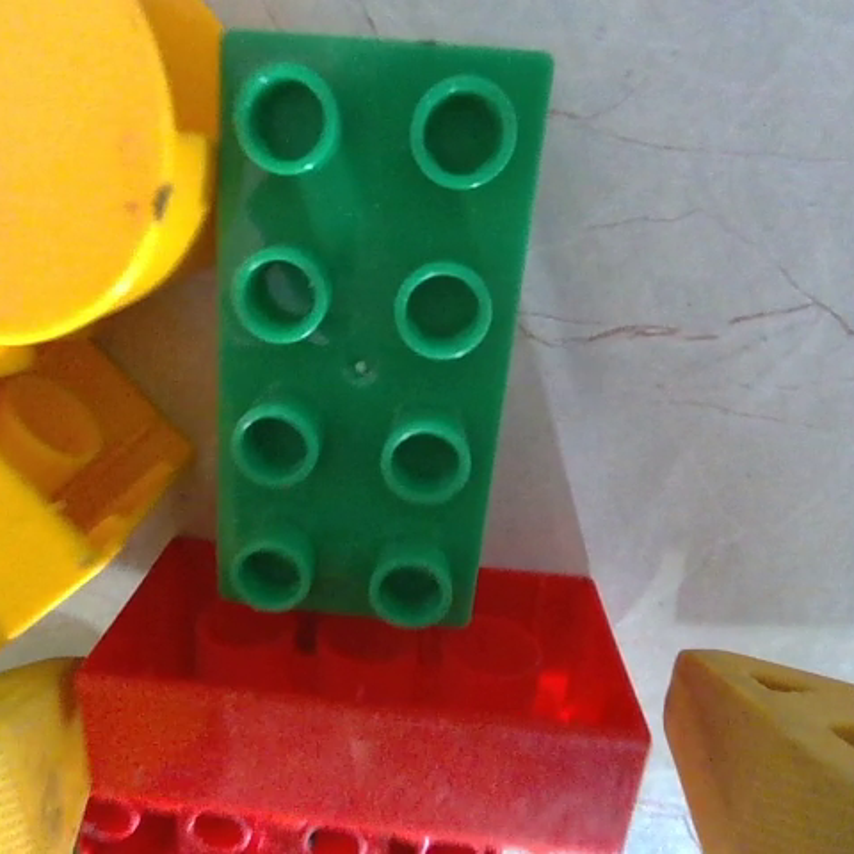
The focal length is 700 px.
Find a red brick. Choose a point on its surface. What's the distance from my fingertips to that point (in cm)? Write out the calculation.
Where the fingertips would meet: at (381, 693), depth ≈ 9.3 cm
Red brick: at (362, 721), depth ≈ 7.4 cm
Ahead = object depth - fingertip depth = 7.4 - 9.3 = -1.9 cm
Right of the fingertips ≈ -0.2 cm
Down from the fingertips ≈ -0.4 cm
Total distance = √(ahead² + right² + down²) = √((-1.9)² + (-0.2)² + (-0.4)²) = 2.0 cm
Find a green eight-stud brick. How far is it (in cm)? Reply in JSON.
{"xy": [370, 321], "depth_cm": 7.1}
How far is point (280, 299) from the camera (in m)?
0.072
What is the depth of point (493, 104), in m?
0.062
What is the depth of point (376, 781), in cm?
7.6
